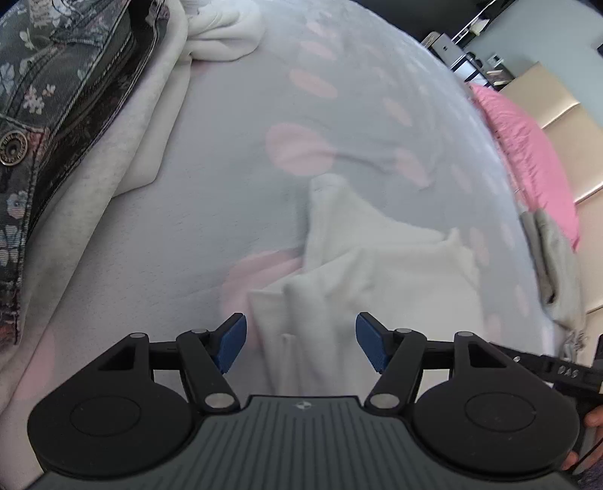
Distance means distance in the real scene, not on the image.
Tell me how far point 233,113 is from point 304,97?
110 millimetres

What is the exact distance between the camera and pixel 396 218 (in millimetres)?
291

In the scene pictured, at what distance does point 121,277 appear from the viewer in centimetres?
14.3

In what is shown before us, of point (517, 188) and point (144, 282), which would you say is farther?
point (517, 188)

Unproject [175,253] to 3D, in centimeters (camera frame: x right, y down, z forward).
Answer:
(-8.1, 0.0, 16.5)

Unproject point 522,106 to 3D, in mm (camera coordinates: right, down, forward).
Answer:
(1255, -840, 1084)

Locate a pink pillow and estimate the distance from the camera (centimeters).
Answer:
(527,150), 74.1 centimeters

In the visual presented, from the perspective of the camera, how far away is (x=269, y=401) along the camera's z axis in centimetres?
6.1

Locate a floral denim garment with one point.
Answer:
[45, 124]

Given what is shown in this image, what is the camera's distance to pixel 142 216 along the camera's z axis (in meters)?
0.162

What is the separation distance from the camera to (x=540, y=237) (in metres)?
0.547

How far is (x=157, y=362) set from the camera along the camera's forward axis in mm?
83

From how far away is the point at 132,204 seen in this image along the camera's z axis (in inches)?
6.33

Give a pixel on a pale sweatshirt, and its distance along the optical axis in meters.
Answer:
(124,158), 0.137 meters

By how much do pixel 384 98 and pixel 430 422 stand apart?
505 mm

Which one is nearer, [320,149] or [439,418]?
[439,418]

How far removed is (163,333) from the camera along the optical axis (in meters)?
0.145

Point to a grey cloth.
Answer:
(554, 264)

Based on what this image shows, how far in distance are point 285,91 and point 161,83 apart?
17.2cm

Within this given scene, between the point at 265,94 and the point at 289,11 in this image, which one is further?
the point at 289,11

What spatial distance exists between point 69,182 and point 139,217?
5.5 cm
